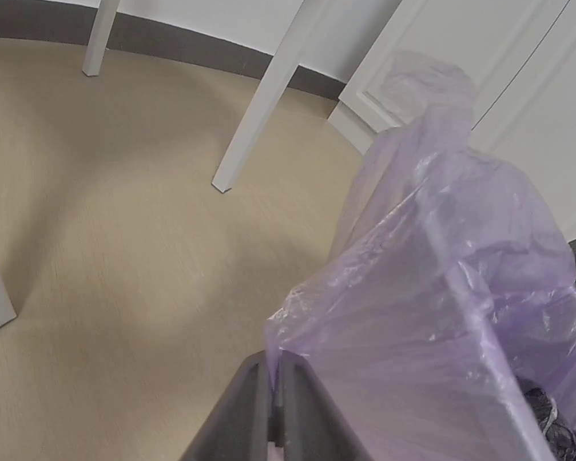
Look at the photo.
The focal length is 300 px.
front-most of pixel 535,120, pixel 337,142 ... pixel 535,120
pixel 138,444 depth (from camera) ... 7 in
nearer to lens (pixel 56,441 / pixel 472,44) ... pixel 56,441
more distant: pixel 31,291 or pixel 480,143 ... pixel 480,143
